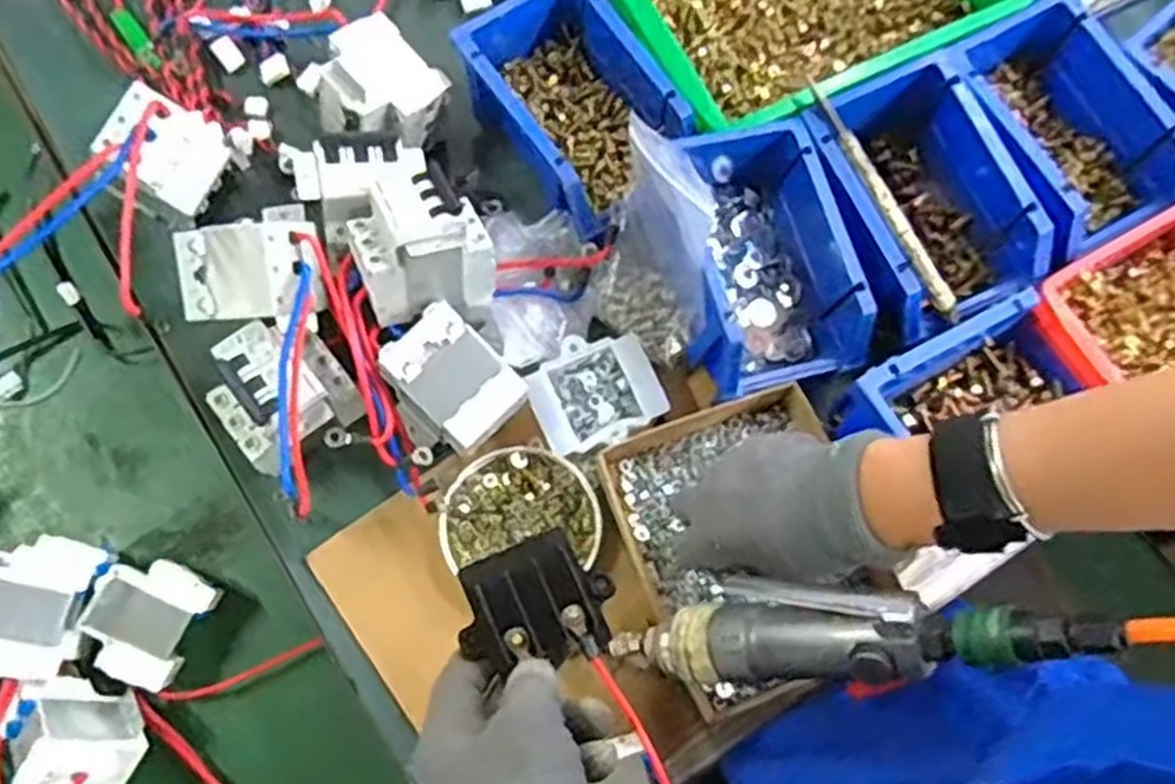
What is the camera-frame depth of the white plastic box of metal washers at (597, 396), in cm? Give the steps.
Opposite edges: (536, 420), (654, 367)
Physical size across the view ≈ 8.2 cm
Apparent size = √((654 - 536)² + (420 - 367)²) = 129 px
Focal length ≈ 880 px
Distance = focal length × physical size / apparent size = 880 × 8.2 / 129 = 55.9 cm
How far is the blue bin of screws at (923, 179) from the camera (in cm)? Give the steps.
Opposite edges: (876, 78), (983, 309)
Physical size across the view ≈ 16.5 cm
Apparent size = √((983 - 876)² + (309 - 78)²) = 255 px
Distance = focal length × physical size / apparent size = 880 × 16.5 / 255 = 56.9 cm
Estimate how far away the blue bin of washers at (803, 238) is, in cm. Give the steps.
Opposite edges: (780, 123), (780, 384)
Physical size across the view ≈ 16.4 cm
Apparent size = 384 - 123 = 261 px
Distance = focal length × physical size / apparent size = 880 × 16.4 / 261 = 55.3 cm
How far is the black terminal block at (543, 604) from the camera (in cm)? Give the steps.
Opposite edges: (460, 587), (612, 587)
Physical size across the view ≈ 7.4 cm
Apparent size = 612 - 460 = 152 px
Distance = focal length × physical size / apparent size = 880 × 7.4 / 152 = 42.8 cm
